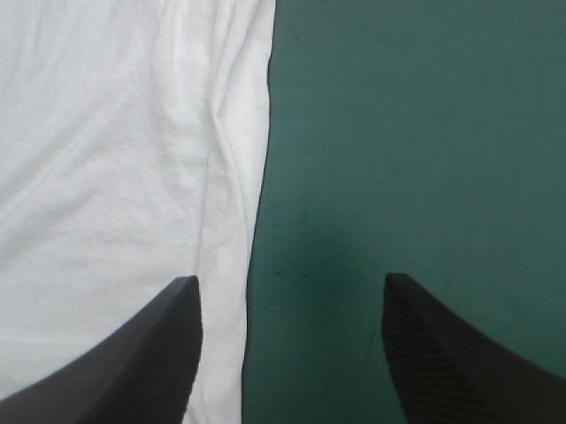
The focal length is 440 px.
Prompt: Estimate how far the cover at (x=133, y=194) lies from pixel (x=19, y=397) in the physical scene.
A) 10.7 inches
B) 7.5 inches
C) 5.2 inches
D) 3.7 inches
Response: A)

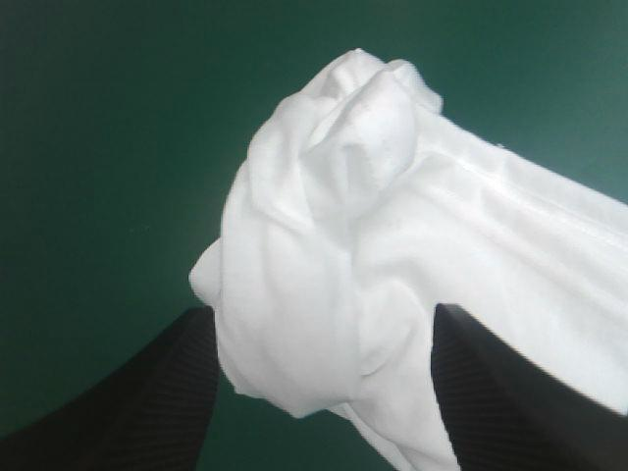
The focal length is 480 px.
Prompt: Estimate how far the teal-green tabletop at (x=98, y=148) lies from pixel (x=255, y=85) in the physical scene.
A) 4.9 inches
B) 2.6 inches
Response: A)

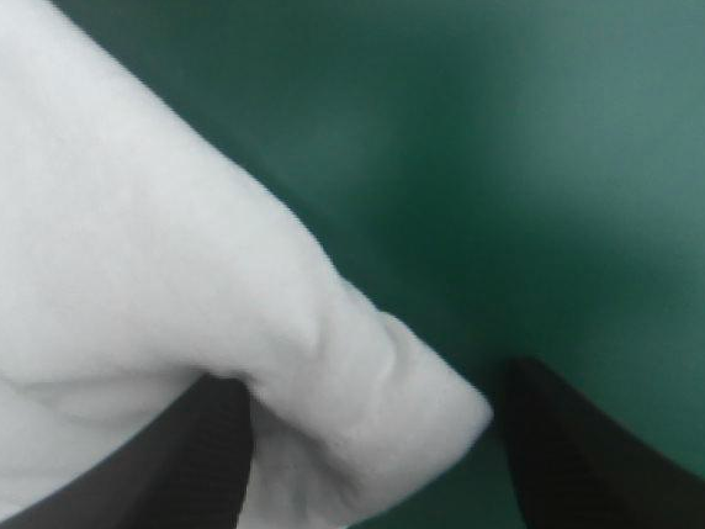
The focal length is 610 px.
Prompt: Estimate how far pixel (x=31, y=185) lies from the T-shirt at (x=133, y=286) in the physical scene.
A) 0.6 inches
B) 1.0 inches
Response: B)

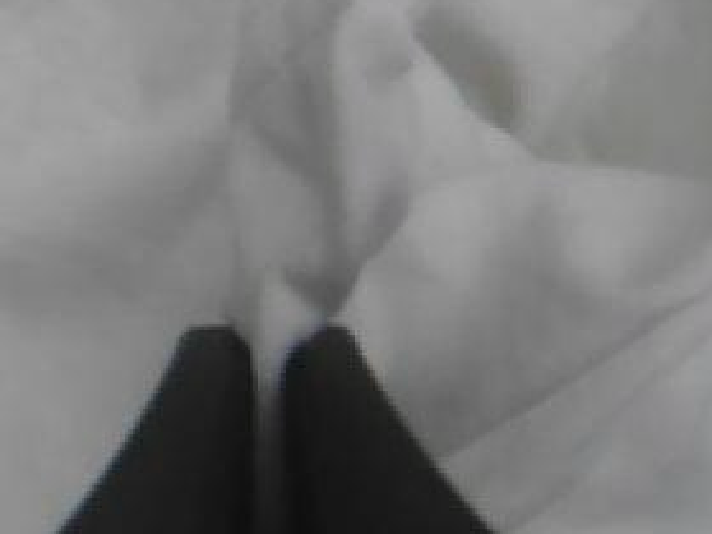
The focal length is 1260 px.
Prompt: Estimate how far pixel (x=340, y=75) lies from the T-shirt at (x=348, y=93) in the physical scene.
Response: 0.1 inches

